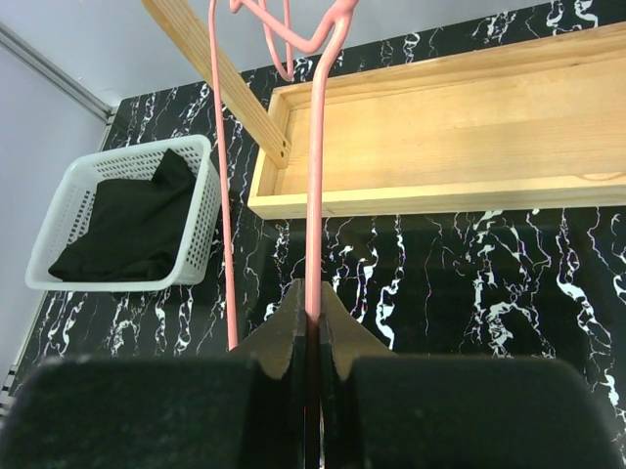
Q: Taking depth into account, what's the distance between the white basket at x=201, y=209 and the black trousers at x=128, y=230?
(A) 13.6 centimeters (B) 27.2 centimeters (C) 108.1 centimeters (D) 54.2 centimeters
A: A
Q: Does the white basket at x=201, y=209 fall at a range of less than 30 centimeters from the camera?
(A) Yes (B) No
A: B
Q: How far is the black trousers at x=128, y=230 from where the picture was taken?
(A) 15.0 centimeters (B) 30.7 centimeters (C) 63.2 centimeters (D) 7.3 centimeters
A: C
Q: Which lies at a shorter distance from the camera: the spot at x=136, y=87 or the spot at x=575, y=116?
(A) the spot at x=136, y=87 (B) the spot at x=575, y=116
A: B
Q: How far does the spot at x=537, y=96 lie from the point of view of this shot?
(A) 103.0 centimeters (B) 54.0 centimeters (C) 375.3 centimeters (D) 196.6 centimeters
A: B
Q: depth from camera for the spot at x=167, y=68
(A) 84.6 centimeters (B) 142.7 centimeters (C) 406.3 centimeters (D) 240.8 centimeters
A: A
